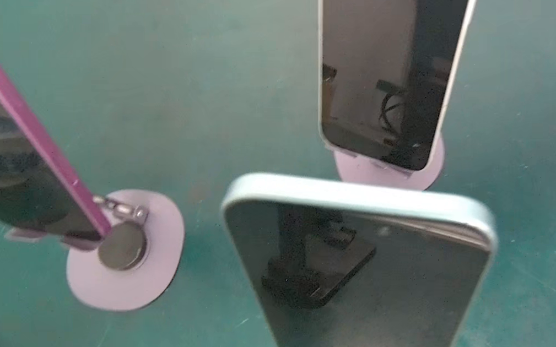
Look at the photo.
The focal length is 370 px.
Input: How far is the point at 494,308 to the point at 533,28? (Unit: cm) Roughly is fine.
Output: About 22 cm.
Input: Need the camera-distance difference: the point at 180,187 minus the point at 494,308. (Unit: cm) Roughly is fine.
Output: About 10 cm.
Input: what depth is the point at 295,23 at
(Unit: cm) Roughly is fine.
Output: About 34 cm.
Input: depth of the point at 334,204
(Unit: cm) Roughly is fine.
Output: About 9 cm.
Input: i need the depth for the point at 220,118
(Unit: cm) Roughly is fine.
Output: About 33 cm.
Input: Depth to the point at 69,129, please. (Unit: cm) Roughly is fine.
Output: About 36 cm.
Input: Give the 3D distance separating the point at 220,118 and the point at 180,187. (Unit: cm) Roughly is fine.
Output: About 6 cm.
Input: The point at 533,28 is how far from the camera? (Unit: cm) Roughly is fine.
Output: About 28 cm.
